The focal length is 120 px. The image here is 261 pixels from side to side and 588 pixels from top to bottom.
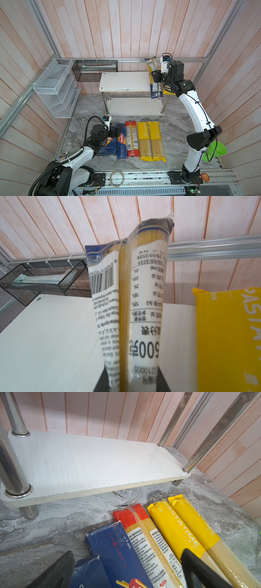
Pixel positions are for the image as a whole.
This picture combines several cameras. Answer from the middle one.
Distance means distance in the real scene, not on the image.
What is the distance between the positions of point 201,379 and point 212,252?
0.760 ft

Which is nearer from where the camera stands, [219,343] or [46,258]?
[219,343]

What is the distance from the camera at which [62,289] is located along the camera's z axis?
1.034 ft

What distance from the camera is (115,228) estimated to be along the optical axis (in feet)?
1.092

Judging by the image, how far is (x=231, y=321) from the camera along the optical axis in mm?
146

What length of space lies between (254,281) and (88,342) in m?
0.400

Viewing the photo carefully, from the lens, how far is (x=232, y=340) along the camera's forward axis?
133 mm

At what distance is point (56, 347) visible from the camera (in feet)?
0.718

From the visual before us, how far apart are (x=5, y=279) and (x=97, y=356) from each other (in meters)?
0.492

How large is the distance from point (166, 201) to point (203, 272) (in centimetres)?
18.8

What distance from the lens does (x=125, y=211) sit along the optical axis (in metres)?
0.298

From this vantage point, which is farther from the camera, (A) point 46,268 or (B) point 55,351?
(A) point 46,268

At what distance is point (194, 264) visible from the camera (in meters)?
0.330

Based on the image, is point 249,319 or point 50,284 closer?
point 249,319

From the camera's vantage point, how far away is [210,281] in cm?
34.3

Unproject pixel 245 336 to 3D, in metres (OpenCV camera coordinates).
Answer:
(0.120, 0.041, 0.131)

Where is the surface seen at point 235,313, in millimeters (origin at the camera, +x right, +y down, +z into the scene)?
(125, 21, 151)
